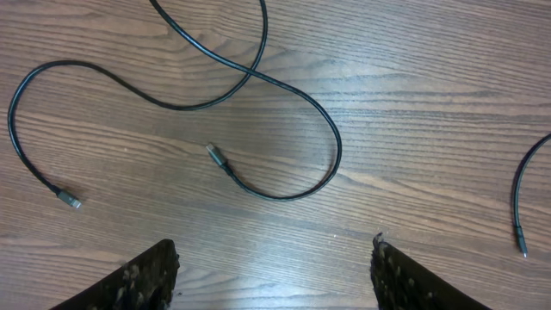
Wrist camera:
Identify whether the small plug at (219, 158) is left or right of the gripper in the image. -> Confirmed: left.
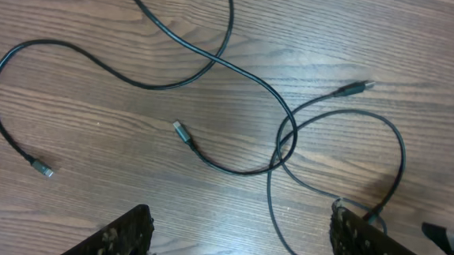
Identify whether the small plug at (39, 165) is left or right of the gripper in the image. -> Confirmed: left.
